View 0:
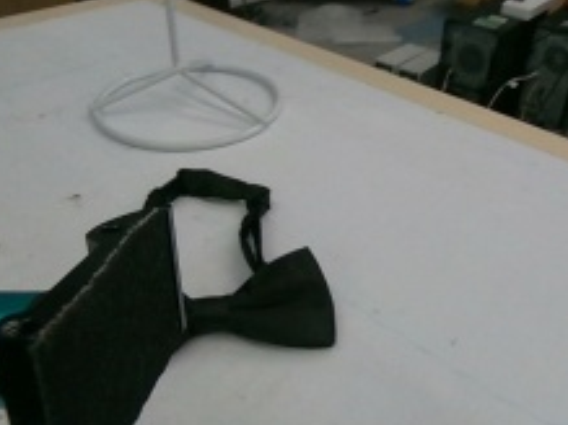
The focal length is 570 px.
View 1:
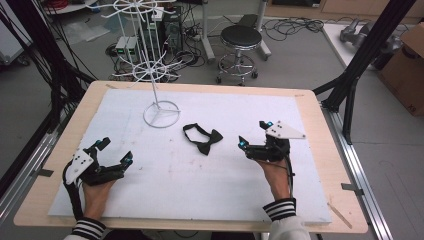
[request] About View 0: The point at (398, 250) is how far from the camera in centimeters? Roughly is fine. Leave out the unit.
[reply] 30
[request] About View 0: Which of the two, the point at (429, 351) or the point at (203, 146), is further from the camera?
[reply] point at (203, 146)
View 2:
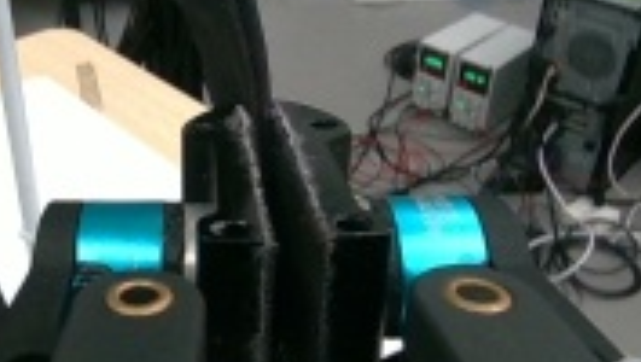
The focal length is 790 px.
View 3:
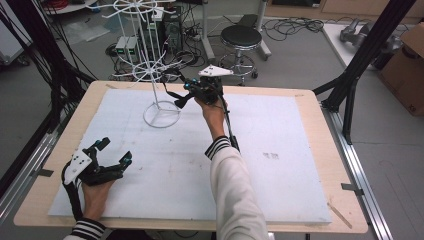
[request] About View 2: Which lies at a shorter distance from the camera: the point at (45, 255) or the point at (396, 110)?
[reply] point at (45, 255)
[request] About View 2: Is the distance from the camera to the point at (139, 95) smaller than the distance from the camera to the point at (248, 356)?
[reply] no
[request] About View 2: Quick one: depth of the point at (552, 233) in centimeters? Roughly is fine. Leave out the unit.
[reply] 146
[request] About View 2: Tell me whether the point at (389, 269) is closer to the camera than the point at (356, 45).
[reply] yes
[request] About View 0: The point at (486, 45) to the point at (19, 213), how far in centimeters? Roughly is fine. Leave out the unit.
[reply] 145
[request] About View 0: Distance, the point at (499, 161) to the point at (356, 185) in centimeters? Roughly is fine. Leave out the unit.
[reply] 10
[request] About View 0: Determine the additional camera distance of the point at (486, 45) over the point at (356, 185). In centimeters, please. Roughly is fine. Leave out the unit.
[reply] 116
